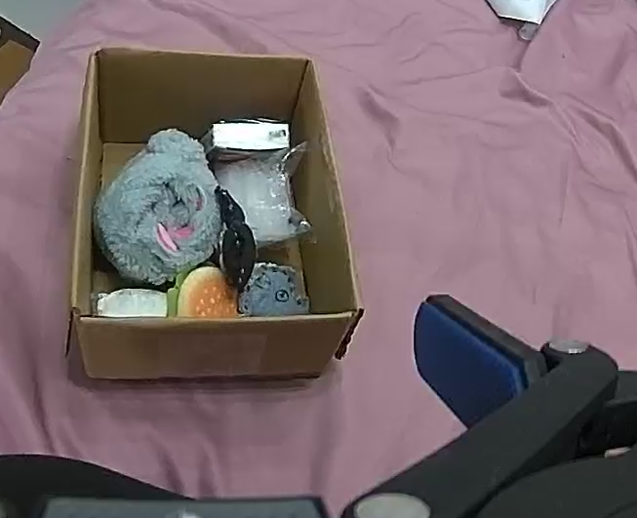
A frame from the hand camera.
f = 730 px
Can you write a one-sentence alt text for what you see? A cardboard box holding soft toys and small packaged items sits on a wrinkled pink sheet, with parts of a robot gripper in the foreground.
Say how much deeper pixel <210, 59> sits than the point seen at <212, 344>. Approximately 81 millimeters
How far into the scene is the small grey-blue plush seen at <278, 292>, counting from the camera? Approximately 453 millimeters
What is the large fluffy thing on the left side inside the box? It is a rolled-up or rounded grey plush item with a bit of pink on it.
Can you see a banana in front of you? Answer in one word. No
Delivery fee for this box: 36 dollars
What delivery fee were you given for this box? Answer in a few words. 36 dollars
